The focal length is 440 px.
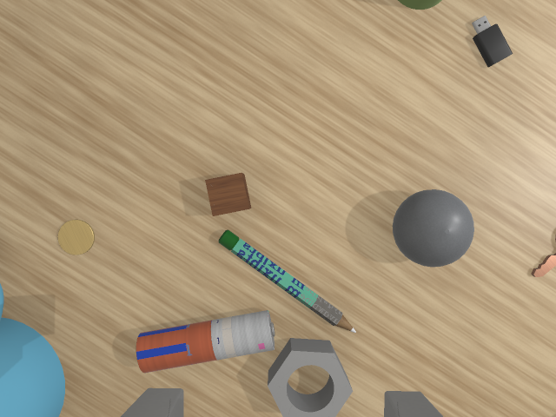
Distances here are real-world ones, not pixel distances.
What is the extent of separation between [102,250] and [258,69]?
5.22 inches

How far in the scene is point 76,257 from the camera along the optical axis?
0.245 metres

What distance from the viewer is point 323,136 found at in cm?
24.3

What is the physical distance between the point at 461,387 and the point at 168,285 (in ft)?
0.575

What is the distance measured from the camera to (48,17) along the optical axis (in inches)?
9.48

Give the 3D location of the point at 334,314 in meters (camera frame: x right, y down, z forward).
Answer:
(0.031, 0.057, 0.238)

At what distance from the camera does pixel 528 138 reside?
0.798ft

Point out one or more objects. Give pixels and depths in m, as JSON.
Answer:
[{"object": "coin", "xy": [76, 237], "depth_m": 0.243}, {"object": "battery", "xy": [205, 341], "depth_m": 0.226}, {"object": "ball", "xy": [433, 228], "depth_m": 0.206}, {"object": "pencil", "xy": [284, 280], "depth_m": 0.237}, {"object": "cube", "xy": [228, 194], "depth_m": 0.225}, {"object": "nut", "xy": [319, 400], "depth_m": 0.238}]

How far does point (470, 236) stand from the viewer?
21.1cm

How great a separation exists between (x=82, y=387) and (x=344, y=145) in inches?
7.86

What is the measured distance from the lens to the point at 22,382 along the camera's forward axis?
0.212 meters

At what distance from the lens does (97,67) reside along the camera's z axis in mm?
242

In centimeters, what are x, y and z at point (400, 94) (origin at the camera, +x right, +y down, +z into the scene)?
(6.8, -6.3, 24.2)

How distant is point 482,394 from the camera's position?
0.248m

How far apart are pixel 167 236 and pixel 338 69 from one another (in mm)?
132
